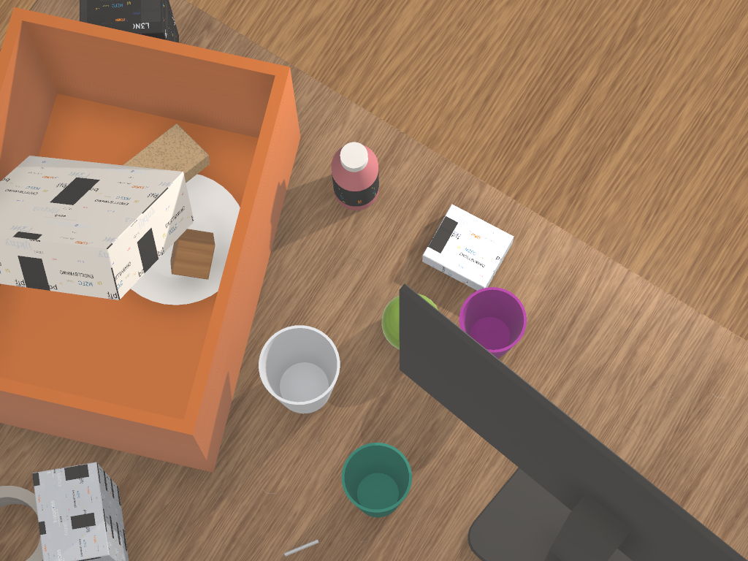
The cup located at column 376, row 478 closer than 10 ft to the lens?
Yes
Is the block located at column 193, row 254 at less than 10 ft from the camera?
Yes
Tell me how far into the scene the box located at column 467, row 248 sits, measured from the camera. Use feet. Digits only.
7.2
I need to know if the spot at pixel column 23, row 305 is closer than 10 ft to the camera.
Yes
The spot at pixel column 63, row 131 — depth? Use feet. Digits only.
7.4
